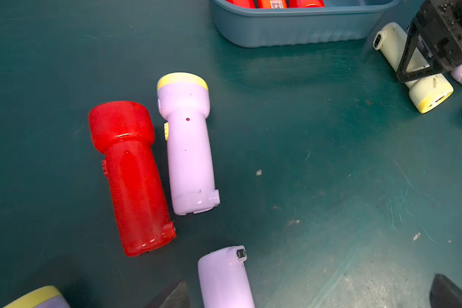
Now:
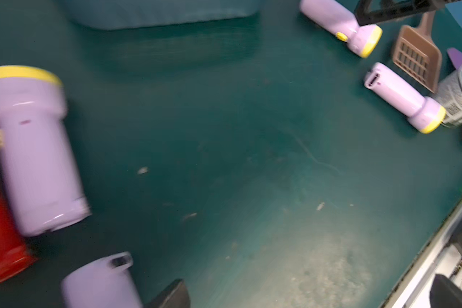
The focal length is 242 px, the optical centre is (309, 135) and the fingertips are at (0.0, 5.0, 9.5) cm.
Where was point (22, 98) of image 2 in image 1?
[188, 99]
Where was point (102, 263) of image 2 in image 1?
[229, 252]
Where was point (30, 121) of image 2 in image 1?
[189, 119]
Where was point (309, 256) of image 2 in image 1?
[402, 288]
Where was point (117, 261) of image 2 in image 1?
[239, 253]
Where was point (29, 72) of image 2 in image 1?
[194, 79]
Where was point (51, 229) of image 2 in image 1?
[192, 212]
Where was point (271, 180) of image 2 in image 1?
[368, 200]
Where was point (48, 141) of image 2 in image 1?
[200, 137]
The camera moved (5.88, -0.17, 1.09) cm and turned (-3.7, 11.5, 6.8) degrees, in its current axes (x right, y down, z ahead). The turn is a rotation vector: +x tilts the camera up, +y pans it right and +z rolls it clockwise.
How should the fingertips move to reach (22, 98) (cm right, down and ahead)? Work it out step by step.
In image 1: (188, 99)
Lens distortion: small
With the camera's turn undone = (188, 99) rotated by (3.7, -11.5, -6.8) degrees = (113, 97)
Shift in x = 113 − 22 = 91 px
Pixels from centre = 113 − 309 = -196 px
Depth = (focal length × move right − pixels from centre × move ahead) / shift = (242 × 5.88 − (-196) × 1.09) / 91 = (1422.96 − (-213.64)) / 91 = 1636.6 / 91 = 18.0 cm
Right of the camera = (x − centre x) × depth / focal length = (22 − 309) × 18.0 / 242 = -21.3 cm
Down from the camera = (y − centre y) × depth / focal length = (98 − 135) × 18.0 / 242 = -2.8 cm
Offset = (right, down, depth) − fingertips = (-21.3, -2.8, 18.0) − (0.0, 5.0, 9.5) = (-21.3, -7.8, 8.5) cm
Is that point where the fingertips would close? no
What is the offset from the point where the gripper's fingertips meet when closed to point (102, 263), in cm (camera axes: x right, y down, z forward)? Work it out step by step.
In image 1: (229, 252)
Lens distortion: small
With the camera's turn undone = (229, 252) rotated by (3.7, -11.5, -6.8) degrees = (189, 254)
Shift in x = 189 − 102 = 87 px
Pixels from centre = 189 − 309 = -120 px
Depth = (focal length × move right − pixels from centre × move ahead) / shift = (242 × 5.88 − (-120) × 1.09) / 87 = (1422.96 − (-130.8)) / 87 = 1553.76 / 87 = 17.9 cm
Right of the camera ≈ -15.4 cm
Down from the camera ≈ 8.8 cm
Offset = (right, down, depth) − fingertips = (-15.4, 8.8, 17.9) − (0.0, 5.0, 9.5) = (-15.4, 3.8, 8.4) cm
Is that point where the fingertips would close? no
